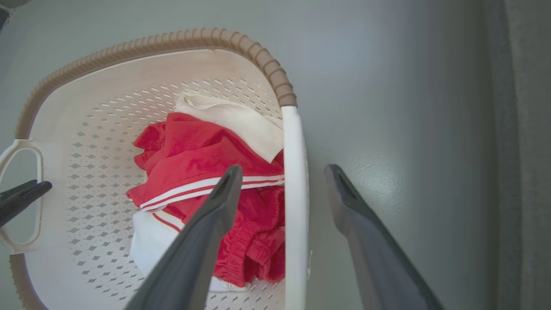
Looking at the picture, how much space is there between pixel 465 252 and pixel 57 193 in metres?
0.390

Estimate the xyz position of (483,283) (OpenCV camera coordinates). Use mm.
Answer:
(162, 102, 155)

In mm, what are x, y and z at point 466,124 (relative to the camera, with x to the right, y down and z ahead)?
(179, -27, 193)

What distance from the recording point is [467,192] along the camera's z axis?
184mm

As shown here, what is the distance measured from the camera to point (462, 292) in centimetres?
17.5

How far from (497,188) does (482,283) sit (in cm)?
7.7

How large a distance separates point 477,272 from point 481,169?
0.084 metres

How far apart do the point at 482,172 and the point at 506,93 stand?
64mm

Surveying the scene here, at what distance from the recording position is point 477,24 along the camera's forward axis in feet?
0.592

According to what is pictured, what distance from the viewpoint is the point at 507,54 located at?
14.7 centimetres

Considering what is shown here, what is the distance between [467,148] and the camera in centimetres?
19.0

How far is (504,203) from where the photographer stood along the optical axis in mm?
142

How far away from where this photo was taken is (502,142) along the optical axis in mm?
149

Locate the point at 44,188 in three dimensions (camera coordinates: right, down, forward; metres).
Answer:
(-0.224, 0.034, 0.192)

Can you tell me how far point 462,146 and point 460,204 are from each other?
54 millimetres

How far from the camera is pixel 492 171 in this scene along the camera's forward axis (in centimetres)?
15.8

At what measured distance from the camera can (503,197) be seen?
0.473ft

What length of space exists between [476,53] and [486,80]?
0.102ft
